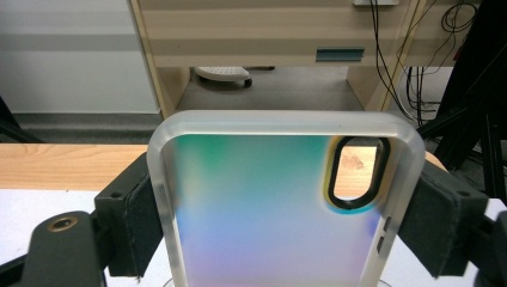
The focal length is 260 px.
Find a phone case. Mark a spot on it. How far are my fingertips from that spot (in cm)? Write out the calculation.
Where the fingertips would meet: at (273, 158), depth ≈ 11.2 cm
Phone case: at (261, 230), depth ≈ 7.9 cm
Forward = object depth - fingertip depth = 7.9 - 11.2 = -3.3 cm
Right of the fingertips ≈ -0.6 cm
Down from the fingertips ≈ 2.0 cm
Distance = √(forward² + right² + down²) = √((-3.3)² + (-0.6)² + 2.0²) = 3.9 cm
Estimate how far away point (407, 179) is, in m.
0.069
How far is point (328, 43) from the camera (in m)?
1.169
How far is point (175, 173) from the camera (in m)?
0.068
